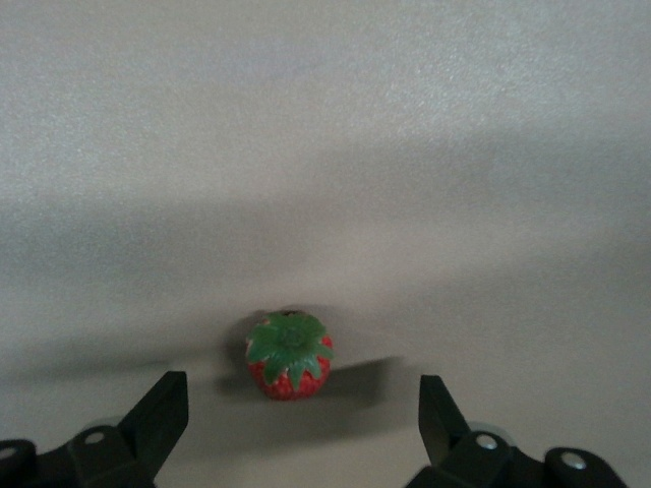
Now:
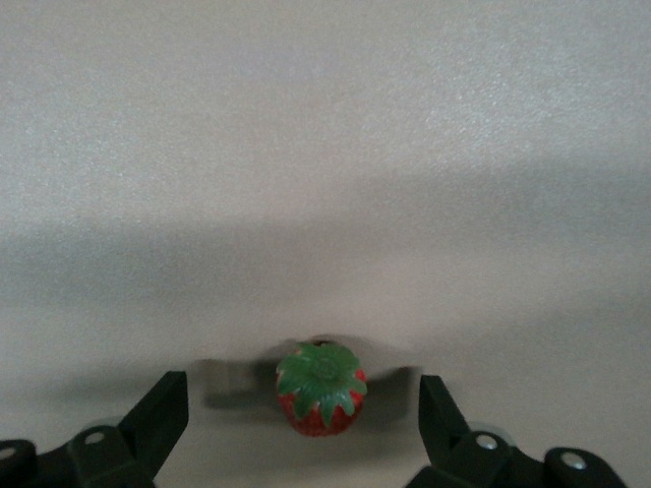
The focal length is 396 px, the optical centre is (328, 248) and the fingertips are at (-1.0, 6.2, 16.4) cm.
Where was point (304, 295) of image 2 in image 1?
[271, 267]
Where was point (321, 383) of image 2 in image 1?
[289, 350]
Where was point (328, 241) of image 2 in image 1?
[293, 214]
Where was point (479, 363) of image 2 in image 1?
[439, 327]
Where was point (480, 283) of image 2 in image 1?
[439, 251]
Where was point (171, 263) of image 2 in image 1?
[137, 240]
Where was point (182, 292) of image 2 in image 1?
[149, 268]
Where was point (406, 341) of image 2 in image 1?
[370, 308]
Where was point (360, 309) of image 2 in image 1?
[326, 279]
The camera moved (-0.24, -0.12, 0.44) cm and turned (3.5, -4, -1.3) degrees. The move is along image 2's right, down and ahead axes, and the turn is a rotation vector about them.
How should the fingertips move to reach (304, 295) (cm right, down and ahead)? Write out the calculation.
In image 1: (271, 267)
Lens distortion: small
With the camera's turn undone = (271, 267) rotated by (-3.5, 4, 1.3) degrees = (298, 290)
Parallax in x = 298 − 304 = -6 px, too small to triangulate
Estimated depth ≈ 14.8 cm
Right of the camera = (x − centre x) × depth / focal length = (304 − 328) × 14.8 / 396 = -0.9 cm
Down from the camera = (y − centre y) × depth / focal length = (295 − 248) × 14.8 / 396 = 1.8 cm
From the fingertips = (right, down, depth) − fingertips = (-0.9, 1.8, 14.8) − (-1.0, 6.2, 16.4) = (0.1, -4.4, -1.6) cm
If I closed now, would that point be between the fingertips? no
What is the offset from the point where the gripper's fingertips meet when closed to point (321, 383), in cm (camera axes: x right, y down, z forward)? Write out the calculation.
In image 1: (289, 350)
Lens distortion: small
With the camera's turn undone = (289, 350) rotated by (-3.5, 4, 1.3) degrees = (314, 375)
Parallax in y = 375 − 383 = -8 px, too small to triangulate
Estimated depth ≈ 13.3 cm
Right of the camera = (x − centre x) × depth / focal length = (321 − 328) × 13.3 / 396 = -0.2 cm
Down from the camera = (y − centre y) × depth / focal length = (383 − 248) × 13.3 / 396 = 4.5 cm
From the fingertips = (right, down, depth) − fingertips = (-0.2, 4.5, 13.3) − (-1.0, 6.2, 16.4) = (0.8, -1.7, -3.1) cm
If I closed now, would that point be between the fingertips? no
